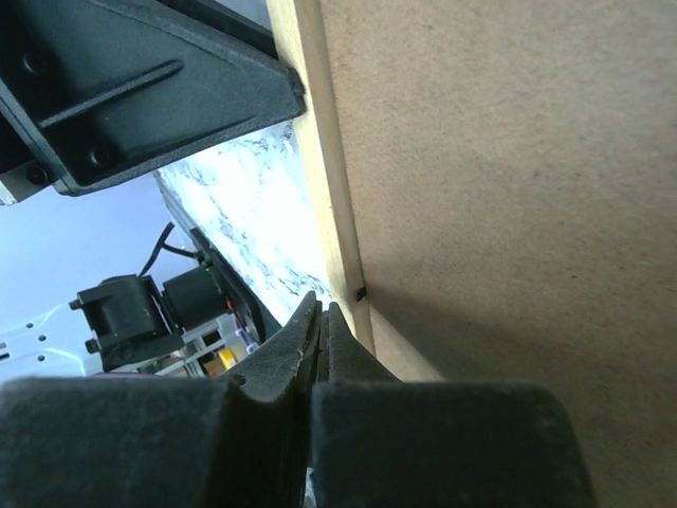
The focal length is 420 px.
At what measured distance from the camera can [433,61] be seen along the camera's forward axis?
8.3 cm

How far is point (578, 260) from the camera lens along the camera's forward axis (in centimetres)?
7.5

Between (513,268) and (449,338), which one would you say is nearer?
(513,268)

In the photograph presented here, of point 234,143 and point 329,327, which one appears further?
point 234,143

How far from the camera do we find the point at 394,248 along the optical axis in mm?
124

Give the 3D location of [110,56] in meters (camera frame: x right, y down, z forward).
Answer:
(-0.066, -0.057, 0.117)

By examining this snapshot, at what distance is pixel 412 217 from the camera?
111 millimetres

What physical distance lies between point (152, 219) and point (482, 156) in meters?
0.71

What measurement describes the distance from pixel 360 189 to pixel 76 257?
26.94 inches

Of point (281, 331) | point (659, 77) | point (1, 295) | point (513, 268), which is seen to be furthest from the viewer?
point (1, 295)

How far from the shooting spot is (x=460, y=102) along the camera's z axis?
0.268 feet

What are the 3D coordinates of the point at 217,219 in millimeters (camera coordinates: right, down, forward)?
(-113, -34, 376)

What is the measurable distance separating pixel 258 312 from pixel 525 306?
0.34m

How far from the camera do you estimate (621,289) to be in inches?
2.75

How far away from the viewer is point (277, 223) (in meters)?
0.23

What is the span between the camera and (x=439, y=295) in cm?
11.6
